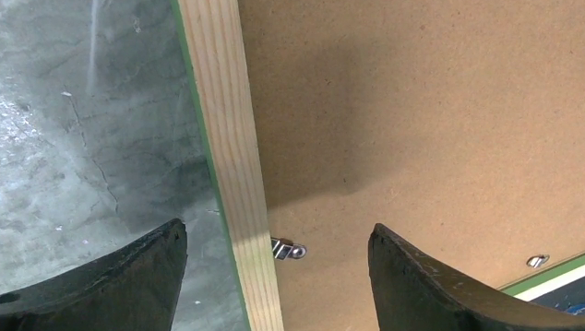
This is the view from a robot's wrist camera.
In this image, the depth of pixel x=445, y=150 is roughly 18cm.
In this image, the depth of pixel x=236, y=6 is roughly 11cm.
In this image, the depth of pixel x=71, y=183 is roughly 13cm.
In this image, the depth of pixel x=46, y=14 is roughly 11cm.
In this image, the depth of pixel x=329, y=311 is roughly 21cm.
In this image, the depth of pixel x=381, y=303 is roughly 12cm.
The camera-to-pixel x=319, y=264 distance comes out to 19cm.
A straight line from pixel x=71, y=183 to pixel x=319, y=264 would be 11cm long.
